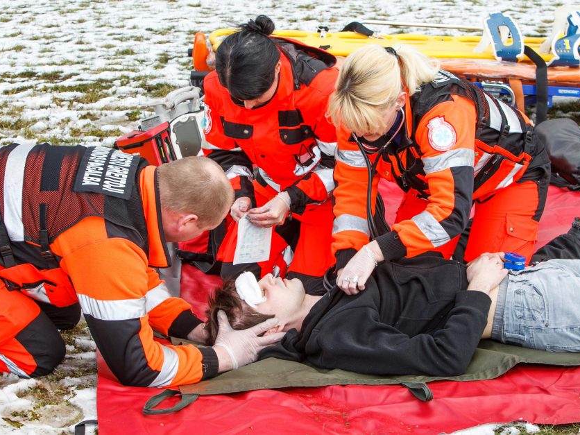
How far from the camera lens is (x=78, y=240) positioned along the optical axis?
227 cm

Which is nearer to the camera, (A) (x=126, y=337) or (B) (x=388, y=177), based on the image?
(A) (x=126, y=337)

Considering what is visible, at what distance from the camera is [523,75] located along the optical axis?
5300 mm

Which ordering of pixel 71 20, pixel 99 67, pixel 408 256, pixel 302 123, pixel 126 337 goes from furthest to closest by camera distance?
pixel 71 20
pixel 99 67
pixel 302 123
pixel 408 256
pixel 126 337

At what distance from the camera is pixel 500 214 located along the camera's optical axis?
349cm

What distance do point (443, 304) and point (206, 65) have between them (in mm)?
3909

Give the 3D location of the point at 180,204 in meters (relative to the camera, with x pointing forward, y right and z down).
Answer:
(2.40, -0.44, -0.05)

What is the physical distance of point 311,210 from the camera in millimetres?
3750

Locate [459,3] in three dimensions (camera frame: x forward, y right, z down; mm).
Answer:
(9865, 2801, -3541)

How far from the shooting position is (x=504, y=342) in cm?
288

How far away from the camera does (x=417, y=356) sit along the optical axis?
258cm

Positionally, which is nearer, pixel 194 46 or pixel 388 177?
pixel 388 177

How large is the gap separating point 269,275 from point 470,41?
422 centimetres

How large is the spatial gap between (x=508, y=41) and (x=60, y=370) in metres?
4.98

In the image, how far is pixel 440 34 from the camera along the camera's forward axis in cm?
847

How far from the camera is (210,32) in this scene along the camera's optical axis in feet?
28.0

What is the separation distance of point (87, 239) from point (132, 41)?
6725 mm

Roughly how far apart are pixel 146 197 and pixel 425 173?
137 centimetres

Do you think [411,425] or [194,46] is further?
[194,46]

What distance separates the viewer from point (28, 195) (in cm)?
235

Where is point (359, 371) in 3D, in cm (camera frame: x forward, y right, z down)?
(267, 31, 69)

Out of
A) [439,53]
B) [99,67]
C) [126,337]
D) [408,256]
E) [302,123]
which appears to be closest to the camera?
[126,337]

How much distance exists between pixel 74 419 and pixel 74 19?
8.36 metres
